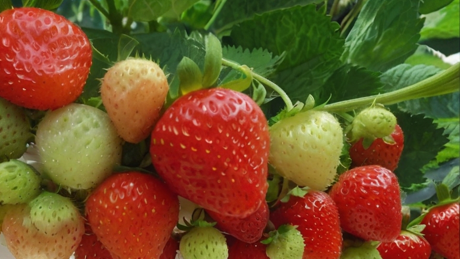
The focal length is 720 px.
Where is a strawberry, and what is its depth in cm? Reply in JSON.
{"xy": [214, 151], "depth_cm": 24.9}
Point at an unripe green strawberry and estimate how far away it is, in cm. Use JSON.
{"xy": [78, 146], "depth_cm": 25.4}
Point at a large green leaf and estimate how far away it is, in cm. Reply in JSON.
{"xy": [297, 45], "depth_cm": 33.0}
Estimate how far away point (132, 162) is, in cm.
27.3
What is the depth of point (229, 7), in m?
0.374
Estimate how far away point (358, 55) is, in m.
0.378
